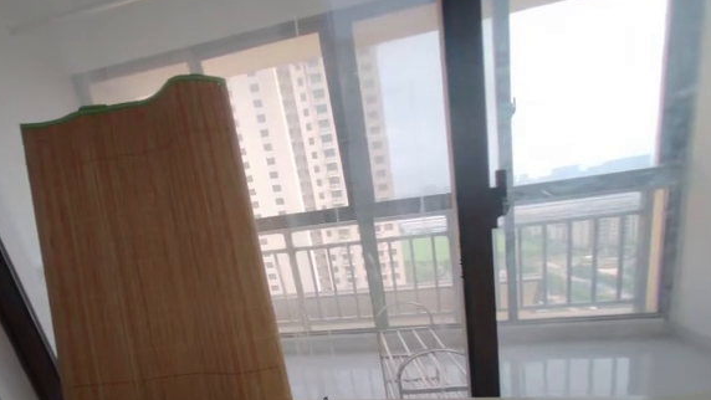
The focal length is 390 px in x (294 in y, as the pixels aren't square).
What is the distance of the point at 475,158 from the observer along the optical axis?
30.90 inches

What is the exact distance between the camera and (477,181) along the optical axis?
790 millimetres

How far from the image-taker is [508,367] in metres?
2.618

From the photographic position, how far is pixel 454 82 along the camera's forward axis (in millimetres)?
775

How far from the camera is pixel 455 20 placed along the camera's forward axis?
778 mm

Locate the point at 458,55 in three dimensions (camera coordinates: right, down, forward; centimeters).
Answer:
(15.3, -28.7, 77.7)

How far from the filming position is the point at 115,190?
709mm

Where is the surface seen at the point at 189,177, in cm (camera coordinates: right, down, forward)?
(-29.7, -5.5, 70.6)

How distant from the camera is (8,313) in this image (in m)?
0.840

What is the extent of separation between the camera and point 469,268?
31.29 inches

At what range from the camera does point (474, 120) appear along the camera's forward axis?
0.783 meters
